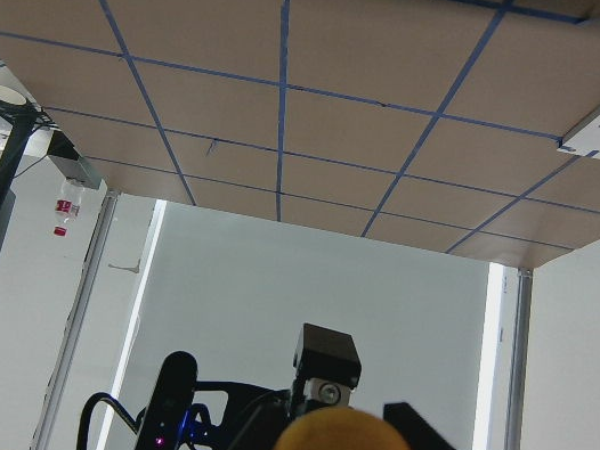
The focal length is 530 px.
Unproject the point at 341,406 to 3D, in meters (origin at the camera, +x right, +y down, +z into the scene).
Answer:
(0.018, 0.077, 0.222)

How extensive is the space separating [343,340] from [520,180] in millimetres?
812

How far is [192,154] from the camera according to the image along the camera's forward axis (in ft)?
3.723

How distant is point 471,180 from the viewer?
1.014 m

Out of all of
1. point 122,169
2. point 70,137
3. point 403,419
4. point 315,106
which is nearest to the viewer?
point 403,419

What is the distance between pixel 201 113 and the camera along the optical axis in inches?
37.28

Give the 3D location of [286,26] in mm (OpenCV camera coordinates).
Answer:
(-17, -251, 677)

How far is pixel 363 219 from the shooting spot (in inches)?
52.69

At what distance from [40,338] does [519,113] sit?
2.400 metres

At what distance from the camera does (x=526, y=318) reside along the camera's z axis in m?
1.484

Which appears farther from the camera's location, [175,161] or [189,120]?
[175,161]

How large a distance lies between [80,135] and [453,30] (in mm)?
829

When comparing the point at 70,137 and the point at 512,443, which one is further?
the point at 512,443

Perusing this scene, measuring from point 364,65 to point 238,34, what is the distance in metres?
0.173

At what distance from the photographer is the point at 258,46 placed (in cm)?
72.7

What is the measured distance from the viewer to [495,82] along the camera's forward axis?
0.710 m

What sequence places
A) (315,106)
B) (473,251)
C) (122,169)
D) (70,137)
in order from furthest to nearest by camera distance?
(473,251) → (122,169) → (70,137) → (315,106)

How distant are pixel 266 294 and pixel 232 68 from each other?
1795 millimetres

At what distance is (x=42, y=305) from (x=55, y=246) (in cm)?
28.9

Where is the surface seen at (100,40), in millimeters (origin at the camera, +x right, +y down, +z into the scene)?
(-291, -270, 779)

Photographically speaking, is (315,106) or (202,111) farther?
(202,111)

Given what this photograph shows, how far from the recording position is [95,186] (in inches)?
58.74

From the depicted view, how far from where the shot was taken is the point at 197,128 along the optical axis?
1007 mm
